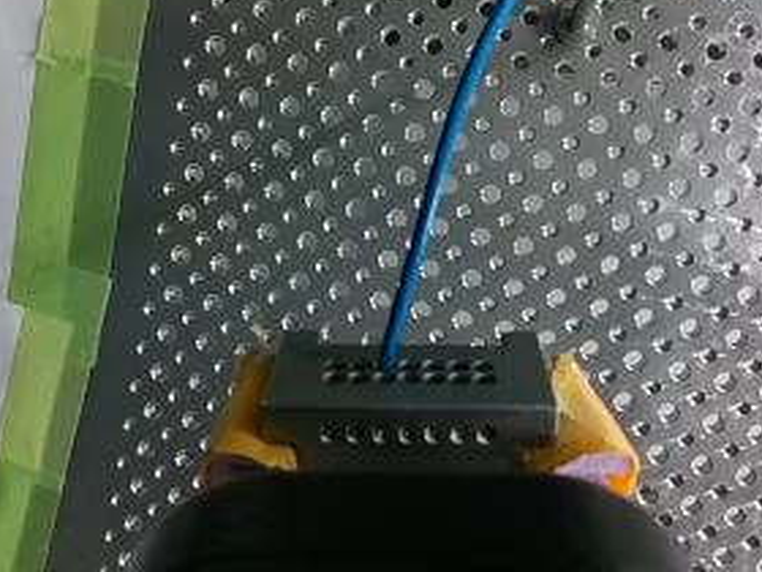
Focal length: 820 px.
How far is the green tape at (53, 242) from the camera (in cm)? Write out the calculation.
Real size ≈ 4.9 cm
Endpoints: (18, 238), (113, 251)
Apparent size = √((113 - 18)² + (251 - 238)²) = 96 px
Depth = focal length · real size / apparent size = 820 · 4.9 / 96 = 41.9 cm
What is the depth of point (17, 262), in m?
0.408
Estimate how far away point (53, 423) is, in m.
0.416
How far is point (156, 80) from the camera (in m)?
0.387
